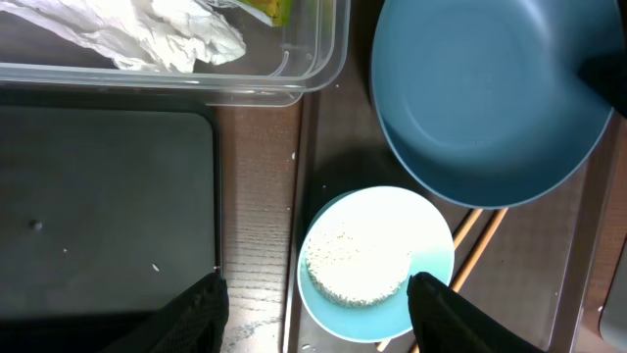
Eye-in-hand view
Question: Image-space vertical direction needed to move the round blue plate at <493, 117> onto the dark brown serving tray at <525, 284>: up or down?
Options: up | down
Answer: down

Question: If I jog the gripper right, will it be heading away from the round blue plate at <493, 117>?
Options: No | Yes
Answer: No

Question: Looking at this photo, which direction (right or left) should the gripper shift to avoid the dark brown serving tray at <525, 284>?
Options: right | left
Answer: left

